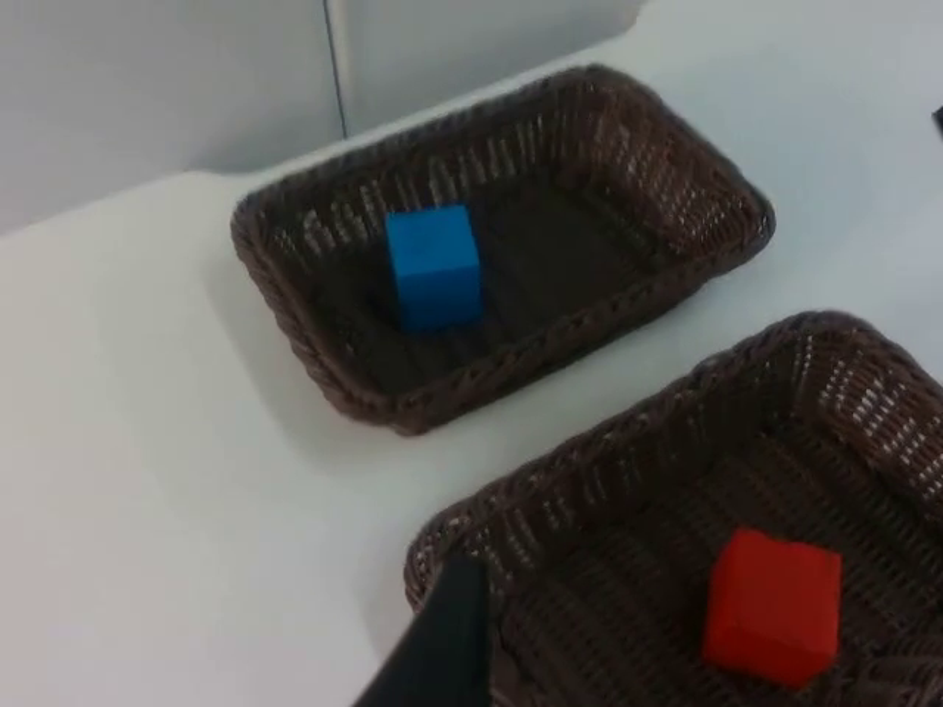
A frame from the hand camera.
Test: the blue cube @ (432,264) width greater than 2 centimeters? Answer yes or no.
Yes.
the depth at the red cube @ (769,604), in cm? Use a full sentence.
The red cube @ (769,604) appears at a camera distance of 40.9 centimeters.
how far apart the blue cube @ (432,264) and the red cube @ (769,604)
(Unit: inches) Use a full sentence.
The actual distance between the blue cube @ (432,264) and the red cube @ (769,604) is close to 9.9 inches.
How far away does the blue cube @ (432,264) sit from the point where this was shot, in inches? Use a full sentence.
The blue cube @ (432,264) appears at a camera distance of 20.3 inches.
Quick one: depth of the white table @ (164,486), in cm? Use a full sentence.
From the lens, the white table @ (164,486) is about 51.2 centimeters away.
